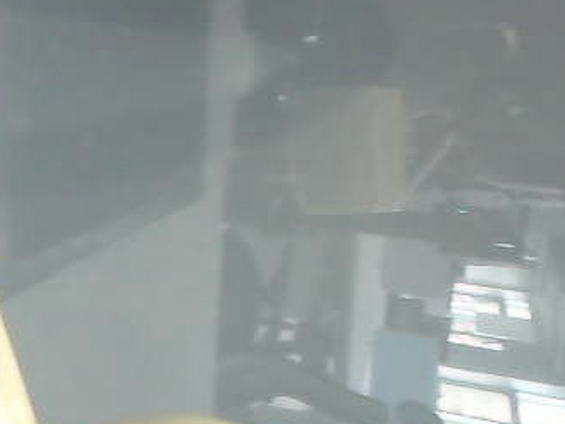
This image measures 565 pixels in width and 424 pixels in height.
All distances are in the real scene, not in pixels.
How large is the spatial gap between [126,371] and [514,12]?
25.4cm

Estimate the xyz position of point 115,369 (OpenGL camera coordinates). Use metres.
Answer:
(-0.082, -0.079, -0.405)

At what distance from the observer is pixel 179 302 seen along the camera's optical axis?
0.388 metres

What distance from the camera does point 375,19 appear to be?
332 millimetres

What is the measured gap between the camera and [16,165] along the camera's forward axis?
1.277 ft

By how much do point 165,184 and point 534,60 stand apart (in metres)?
0.177

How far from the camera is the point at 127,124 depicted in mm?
371

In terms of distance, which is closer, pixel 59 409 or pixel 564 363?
pixel 564 363

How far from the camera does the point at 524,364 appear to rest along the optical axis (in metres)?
0.356

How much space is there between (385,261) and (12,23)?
0.660 ft

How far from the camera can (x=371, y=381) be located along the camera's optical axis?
1.236ft

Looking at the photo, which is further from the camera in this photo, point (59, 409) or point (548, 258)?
point (59, 409)

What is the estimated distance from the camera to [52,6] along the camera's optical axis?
0.365 metres

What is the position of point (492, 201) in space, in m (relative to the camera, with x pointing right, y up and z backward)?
(0.093, 0.005, -0.340)

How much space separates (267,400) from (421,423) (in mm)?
77

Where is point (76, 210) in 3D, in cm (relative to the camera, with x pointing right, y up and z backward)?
(-9.7, 0.1, -38.8)

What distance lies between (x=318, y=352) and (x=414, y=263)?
0.216ft

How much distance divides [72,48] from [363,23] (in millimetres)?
134

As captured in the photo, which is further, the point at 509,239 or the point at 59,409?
the point at 59,409

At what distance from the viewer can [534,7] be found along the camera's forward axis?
1.037ft

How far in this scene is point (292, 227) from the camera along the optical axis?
14.33 inches
